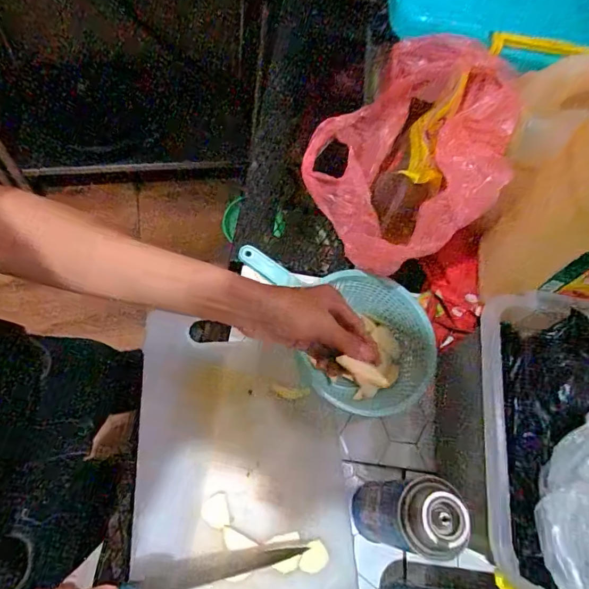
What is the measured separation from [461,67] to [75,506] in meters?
0.64

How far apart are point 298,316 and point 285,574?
31.6 cm

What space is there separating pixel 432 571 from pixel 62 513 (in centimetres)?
41.8

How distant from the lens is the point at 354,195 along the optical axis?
546 millimetres

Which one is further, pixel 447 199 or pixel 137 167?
pixel 137 167

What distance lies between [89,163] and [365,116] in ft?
1.59

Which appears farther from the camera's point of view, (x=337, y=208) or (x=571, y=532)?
(x=337, y=208)

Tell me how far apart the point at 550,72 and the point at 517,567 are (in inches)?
18.57

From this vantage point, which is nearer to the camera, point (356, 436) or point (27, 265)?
point (27, 265)

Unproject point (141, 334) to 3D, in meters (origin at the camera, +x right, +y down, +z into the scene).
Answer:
(-0.207, 0.053, 0.566)

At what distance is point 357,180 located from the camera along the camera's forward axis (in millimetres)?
544

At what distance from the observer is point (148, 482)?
506 millimetres

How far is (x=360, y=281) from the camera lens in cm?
57.1

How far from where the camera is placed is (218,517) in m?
0.50

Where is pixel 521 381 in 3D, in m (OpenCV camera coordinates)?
(0.235, 0.090, 0.448)

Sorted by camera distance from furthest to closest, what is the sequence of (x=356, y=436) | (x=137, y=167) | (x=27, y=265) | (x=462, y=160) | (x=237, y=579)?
(x=137, y=167), (x=356, y=436), (x=237, y=579), (x=462, y=160), (x=27, y=265)

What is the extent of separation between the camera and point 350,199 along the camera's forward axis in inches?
21.54

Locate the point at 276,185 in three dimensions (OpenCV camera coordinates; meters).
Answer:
(-0.031, -0.188, 0.717)

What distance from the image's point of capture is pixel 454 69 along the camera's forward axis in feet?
1.51

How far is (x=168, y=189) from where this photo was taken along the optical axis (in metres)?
0.72

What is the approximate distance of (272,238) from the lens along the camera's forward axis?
725 millimetres

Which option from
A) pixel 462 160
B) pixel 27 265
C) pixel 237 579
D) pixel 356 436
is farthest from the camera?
pixel 356 436

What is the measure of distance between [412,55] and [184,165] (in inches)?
16.24
